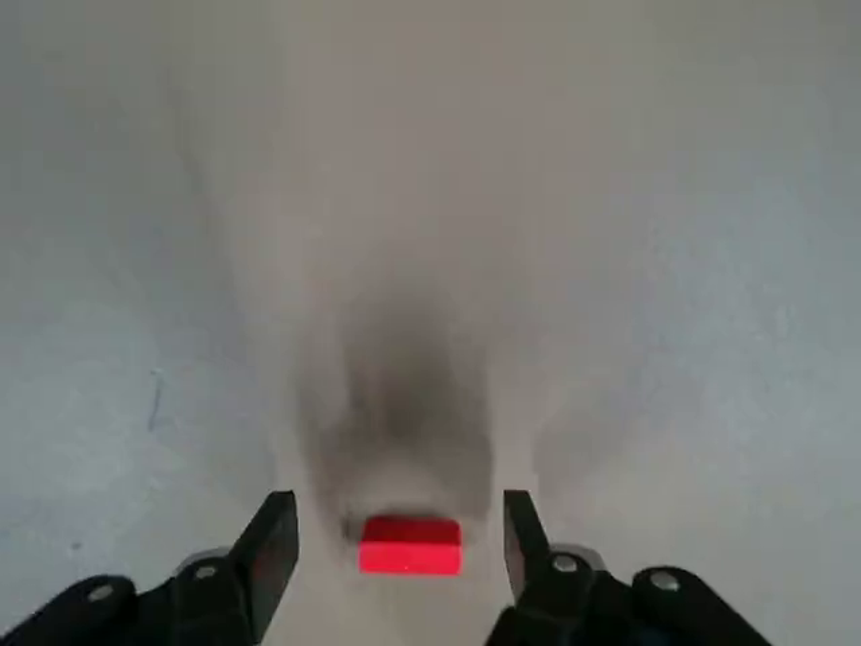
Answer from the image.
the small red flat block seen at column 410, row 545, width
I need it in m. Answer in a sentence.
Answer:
The small red flat block seen at column 410, row 545 is roughly 0.018 m across.
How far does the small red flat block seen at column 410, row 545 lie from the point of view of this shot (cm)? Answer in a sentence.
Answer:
From the lens, the small red flat block seen at column 410, row 545 is about 15.9 cm away.
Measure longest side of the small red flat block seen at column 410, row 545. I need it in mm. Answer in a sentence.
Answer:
The longest measurement of the small red flat block seen at column 410, row 545 is around 32 mm.
